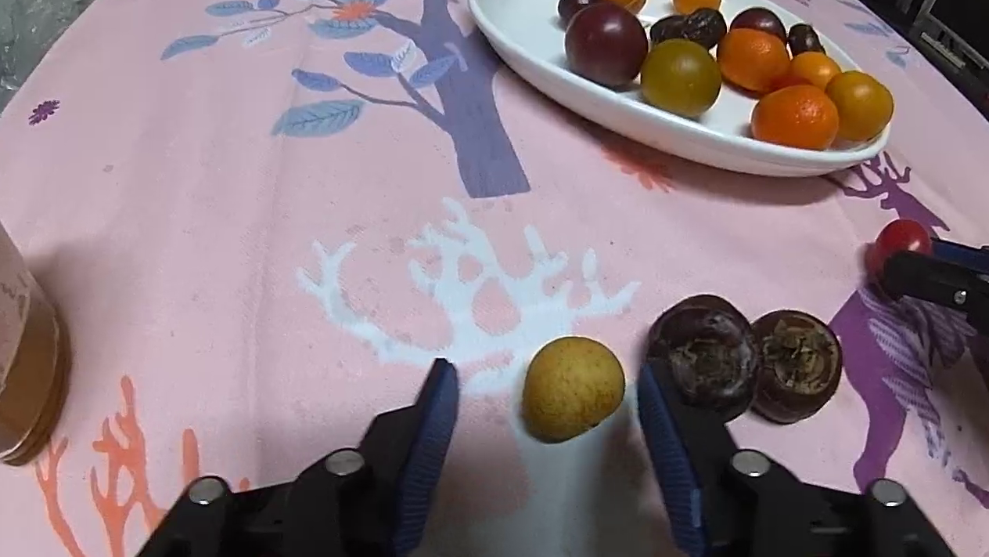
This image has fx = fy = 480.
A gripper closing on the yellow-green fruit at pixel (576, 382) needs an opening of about 28 millimeters.
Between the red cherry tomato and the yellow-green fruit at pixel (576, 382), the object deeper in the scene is the red cherry tomato.
